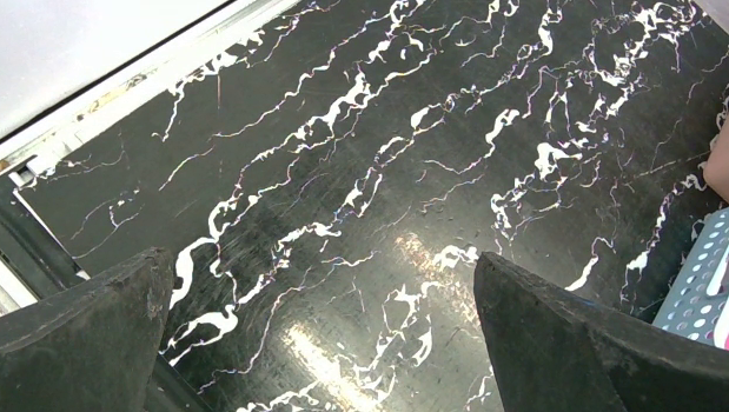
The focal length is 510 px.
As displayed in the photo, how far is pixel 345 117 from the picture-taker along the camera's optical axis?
428mm

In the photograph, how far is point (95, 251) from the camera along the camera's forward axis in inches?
12.98

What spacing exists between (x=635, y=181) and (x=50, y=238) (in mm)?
511

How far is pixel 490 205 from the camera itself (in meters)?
0.447

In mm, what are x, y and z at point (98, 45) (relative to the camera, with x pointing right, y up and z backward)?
(-202, 122, -370)

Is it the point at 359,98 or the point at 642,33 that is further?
the point at 642,33

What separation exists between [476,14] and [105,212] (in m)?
0.392

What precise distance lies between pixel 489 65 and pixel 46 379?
48.2 centimetres

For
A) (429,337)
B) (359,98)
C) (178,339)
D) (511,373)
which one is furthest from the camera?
(359,98)

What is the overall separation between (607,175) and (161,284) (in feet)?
1.525

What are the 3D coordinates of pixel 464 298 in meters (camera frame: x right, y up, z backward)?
(0.078, -0.073, -0.410)

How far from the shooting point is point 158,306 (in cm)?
13.8

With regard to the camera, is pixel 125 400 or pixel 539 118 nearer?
pixel 125 400

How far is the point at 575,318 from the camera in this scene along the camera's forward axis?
9.6 cm

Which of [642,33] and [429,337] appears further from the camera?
[642,33]

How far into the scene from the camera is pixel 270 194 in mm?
384

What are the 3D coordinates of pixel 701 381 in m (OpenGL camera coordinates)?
(0.040, -0.021, -0.063)

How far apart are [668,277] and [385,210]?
0.917 feet

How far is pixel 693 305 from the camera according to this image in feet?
1.404

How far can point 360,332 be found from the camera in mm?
373

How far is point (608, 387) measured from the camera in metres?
0.082

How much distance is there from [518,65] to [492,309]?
16.80 inches

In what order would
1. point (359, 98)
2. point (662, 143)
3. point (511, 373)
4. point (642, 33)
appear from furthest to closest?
point (642, 33)
point (662, 143)
point (359, 98)
point (511, 373)
